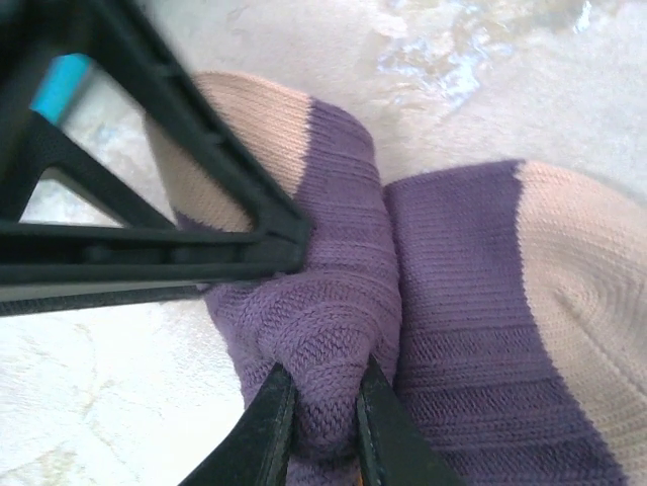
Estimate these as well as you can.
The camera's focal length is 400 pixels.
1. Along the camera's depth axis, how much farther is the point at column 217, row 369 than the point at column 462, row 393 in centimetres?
approximately 3.5 centimeters
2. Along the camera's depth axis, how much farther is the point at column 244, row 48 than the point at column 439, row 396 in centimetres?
approximately 8.7 centimeters
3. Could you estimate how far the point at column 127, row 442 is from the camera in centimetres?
approximately 14.0 centimeters
